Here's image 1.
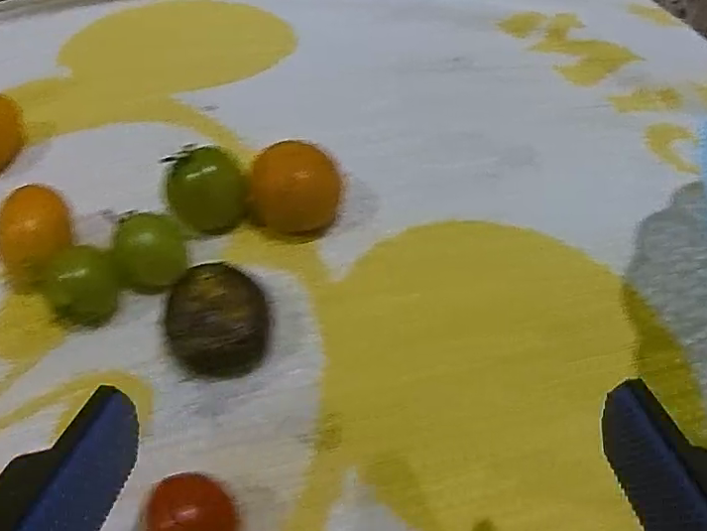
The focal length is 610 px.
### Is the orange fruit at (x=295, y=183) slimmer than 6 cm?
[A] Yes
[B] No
[A] Yes

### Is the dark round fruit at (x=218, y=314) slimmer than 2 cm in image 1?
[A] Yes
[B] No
[B] No

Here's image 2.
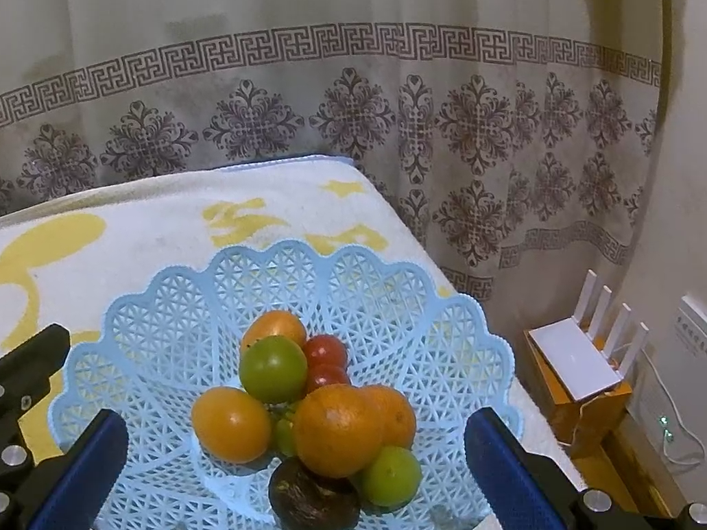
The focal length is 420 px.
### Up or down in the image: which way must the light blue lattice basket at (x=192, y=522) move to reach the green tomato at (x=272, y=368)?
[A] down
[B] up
[B] up

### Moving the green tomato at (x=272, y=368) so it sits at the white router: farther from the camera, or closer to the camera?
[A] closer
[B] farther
[B] farther

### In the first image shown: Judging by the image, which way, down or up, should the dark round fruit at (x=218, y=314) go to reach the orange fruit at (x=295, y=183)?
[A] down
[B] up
[B] up

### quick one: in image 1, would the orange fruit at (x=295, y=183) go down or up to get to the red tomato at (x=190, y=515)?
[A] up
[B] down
[B] down

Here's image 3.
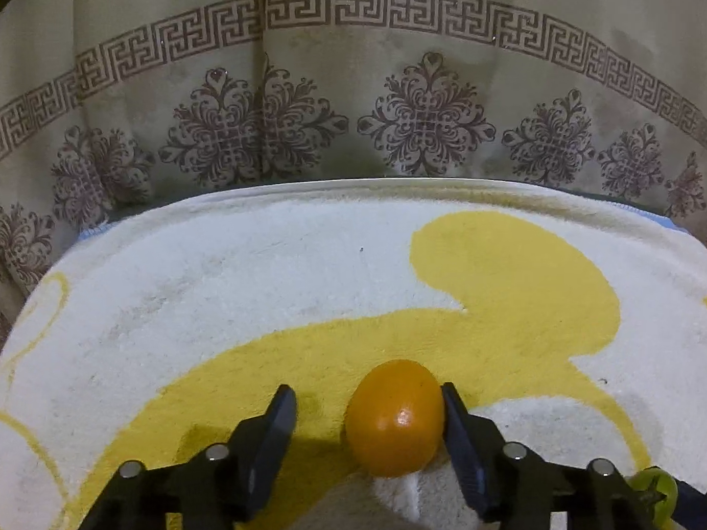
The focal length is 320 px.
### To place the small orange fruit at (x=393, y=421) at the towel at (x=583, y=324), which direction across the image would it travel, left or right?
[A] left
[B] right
[B] right

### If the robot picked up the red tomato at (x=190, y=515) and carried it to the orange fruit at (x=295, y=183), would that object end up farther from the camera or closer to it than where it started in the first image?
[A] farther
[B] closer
[A] farther

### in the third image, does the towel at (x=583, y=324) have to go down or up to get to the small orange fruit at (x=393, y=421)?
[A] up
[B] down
[B] down

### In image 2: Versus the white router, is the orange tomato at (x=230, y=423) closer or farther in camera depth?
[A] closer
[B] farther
[A] closer

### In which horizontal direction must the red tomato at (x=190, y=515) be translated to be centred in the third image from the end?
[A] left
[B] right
[B] right

